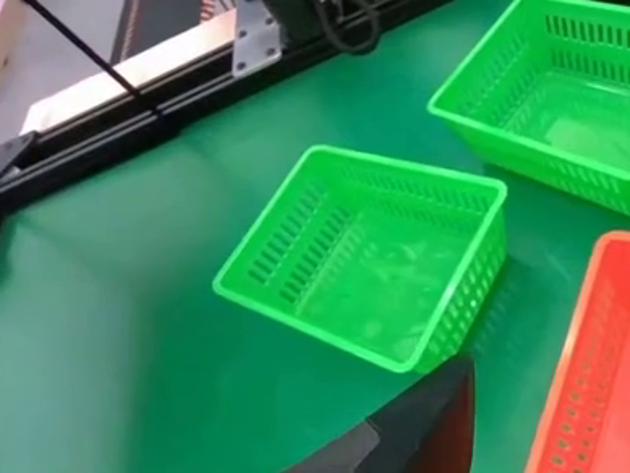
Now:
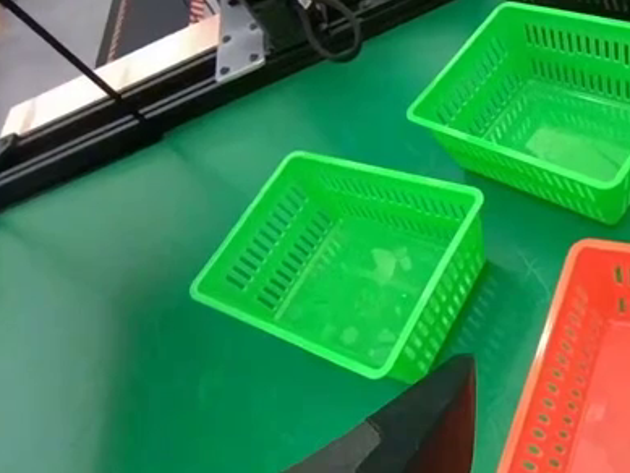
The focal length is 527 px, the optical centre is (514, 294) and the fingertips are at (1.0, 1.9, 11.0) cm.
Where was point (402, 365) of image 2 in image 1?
[427, 359]
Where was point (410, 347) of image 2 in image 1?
[434, 341]
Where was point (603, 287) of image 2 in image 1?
out of view
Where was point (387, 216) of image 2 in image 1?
[408, 209]
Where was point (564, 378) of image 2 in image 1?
[591, 372]
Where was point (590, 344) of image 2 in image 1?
[616, 338]
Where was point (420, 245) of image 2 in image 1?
[441, 238]
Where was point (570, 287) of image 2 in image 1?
[597, 280]
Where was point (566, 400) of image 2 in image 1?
[592, 394]
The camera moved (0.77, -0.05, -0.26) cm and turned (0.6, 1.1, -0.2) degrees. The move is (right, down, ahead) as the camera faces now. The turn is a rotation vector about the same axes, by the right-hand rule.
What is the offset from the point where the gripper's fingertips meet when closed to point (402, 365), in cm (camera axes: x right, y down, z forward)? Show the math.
In image 1: (427, 359)
Lens distortion: small
With the camera's turn undone = (427, 359) rotated by (-0.6, -1.1, 0.2) degrees = (416, 365)
Disparity in x = 416 - 402 = 14 px
Pixels from centre = 416 - 514 = -98 px
Depth = (focal length * move right - pixels from centre * move ahead) / disparity = (527 * 0.77 - (-98) * (-0.26)) / 14 = (405.79 - 25.48) / 14 = 380.31 / 14 = 27.2 cm
Right of the camera = (x - centre x) * depth / focal length = (402 - 514) * 27.2 / 527 = -5.8 cm
Down from the camera = (y - centre y) * depth / focal length = (365 - 294) * 27.2 / 527 = 3.7 cm
Offset = (right, down, depth) - fingertips = (-5.8, 3.7, 27.2) - (1.0, 1.9, 11.0) = (-6.8, 1.8, 16.2) cm
Would the fingertips close on that exact spot? no
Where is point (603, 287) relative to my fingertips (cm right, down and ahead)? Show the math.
In image 1: out of view, so can't triangulate
Depth: about 26.5 cm
Right of the camera = (x - centre x) * depth / focal length = (603 - 514) * 26.5 / 527 = 4.5 cm
Down from the camera = (y - centre y) * depth / focal length = (287 - 294) * 26.5 / 527 = -0.4 cm
Offset = (right, down, depth) - fingertips = (4.5, -0.4, 26.5) - (1.0, 1.9, 11.0) = (3.5, -2.3, 15.5) cm
Would the fingertips close on that exact spot? no
